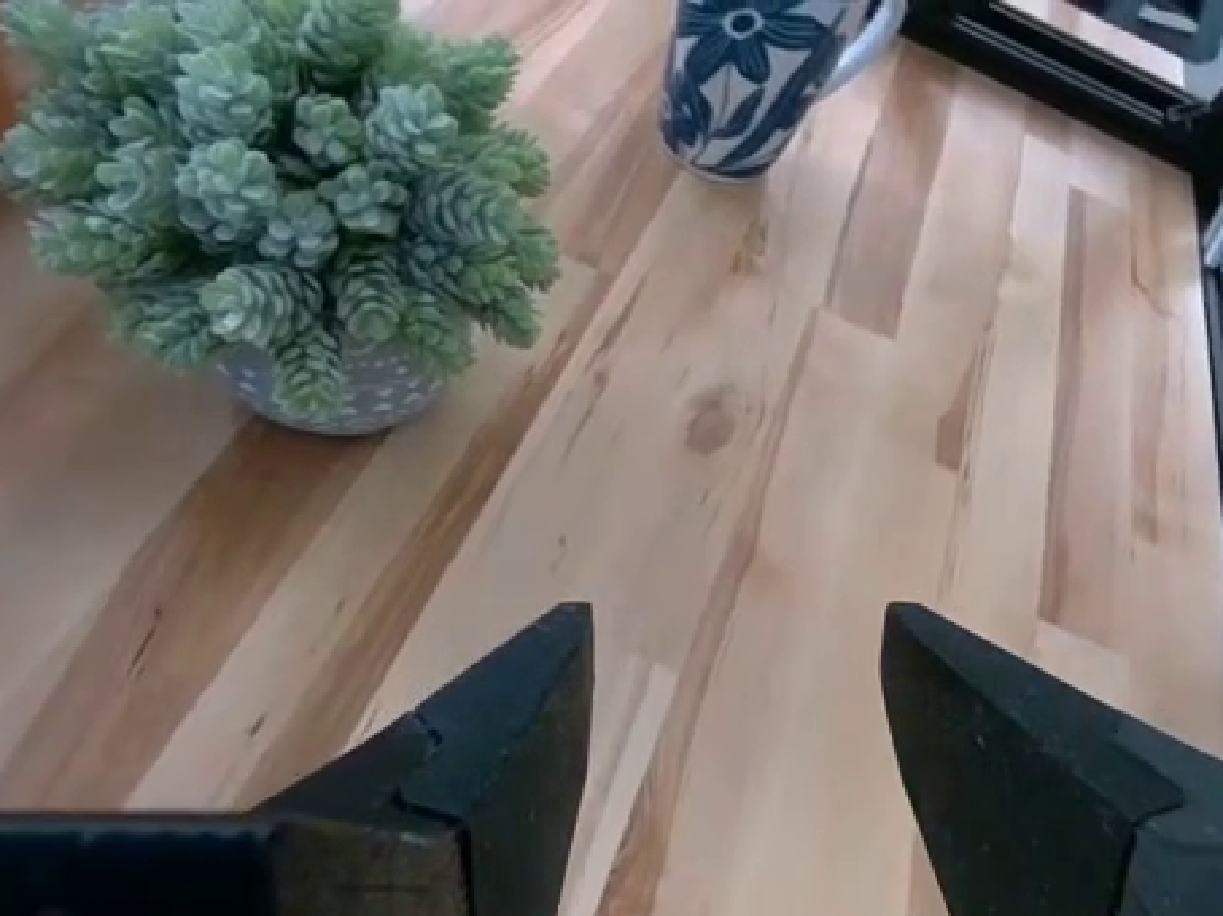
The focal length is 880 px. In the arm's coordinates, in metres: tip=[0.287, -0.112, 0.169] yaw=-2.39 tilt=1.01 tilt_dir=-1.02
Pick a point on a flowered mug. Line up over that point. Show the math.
Flowered mug: pixel (763, 52)
Spot straight below the gripper: (528, 911)
Gap right in the image ≈ 0.059 m
Gap up in the image ≈ 0.340 m
Image right, in the arm's axes = (cos(yaw), sin(yaw)) = (cos(-2.39), sin(-2.39)) = (-0.731, -0.683)
Image up, in the arm's axes = (-sin(yaw), cos(yaw)) = (0.683, -0.731)
Move = gap right × image right + gap up × image up = 0.059 × (-0.731, -0.683) + 0.340 × (0.683, -0.731) = (0.189, -0.289) m
Goal = tip + move = (0.287, -0.112) + (0.189, -0.289) = (0.476, -0.401) m
Distance to move = √(0.189² + (-0.289)²) = 0.345 m
Lined up to begin with (within 0.02 m)? 0.345 ≥ 0.02, so no
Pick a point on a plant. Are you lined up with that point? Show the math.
Plant: pixel (332, 184)
Spot straight below the gripper: (528, 911)
Gap right in the image ≈ -0.083 m
Gap up in the image ≈ 0.146 m
Image right, in the arm's axes = (cos(yaw), sin(yaw)) = (cos(-2.39), sin(-2.39)) = (-0.731, -0.683)
Image up, in the arm's axes = (-sin(yaw), cos(yaw)) = (0.683, -0.731)
Move = gap right × image right + gap up × image up = -0.083 × (-0.731, -0.683) + 0.146 × (0.683, -0.731) = (0.160, -0.050) m
Goal = tip + move = (0.287, -0.112) + (0.160, -0.050) = (0.447, -0.162) m
Distance to move = √(0.160² + (-0.050)²) = 0.168 m
Lined up (within 0.02 m)? 0.168 ≥ 0.02, so no
